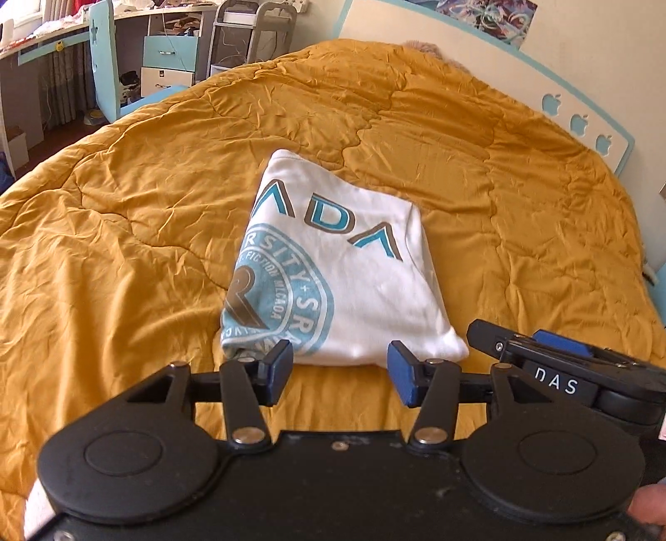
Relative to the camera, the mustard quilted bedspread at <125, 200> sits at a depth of 0.313 m.
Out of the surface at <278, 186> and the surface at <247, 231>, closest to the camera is the surface at <247, 231>.
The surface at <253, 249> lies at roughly 0.312 m from the camera.
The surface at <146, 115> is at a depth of 0.419 m.
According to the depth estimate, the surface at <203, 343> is 0.250 m from the camera.
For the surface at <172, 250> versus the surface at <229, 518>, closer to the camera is the surface at <229, 518>.
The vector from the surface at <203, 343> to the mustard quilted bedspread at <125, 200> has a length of 0.222 m.
